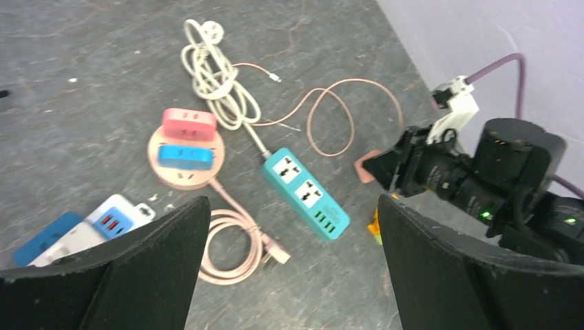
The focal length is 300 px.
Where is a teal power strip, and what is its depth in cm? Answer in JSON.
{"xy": [315, 205], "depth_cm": 45.4}
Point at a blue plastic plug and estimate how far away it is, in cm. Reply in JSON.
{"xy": [189, 158], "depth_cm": 35.4}
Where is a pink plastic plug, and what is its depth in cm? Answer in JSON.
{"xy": [189, 125], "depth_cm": 37.4}
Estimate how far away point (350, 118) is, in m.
0.565
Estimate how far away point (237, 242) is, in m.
0.427
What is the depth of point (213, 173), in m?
0.416
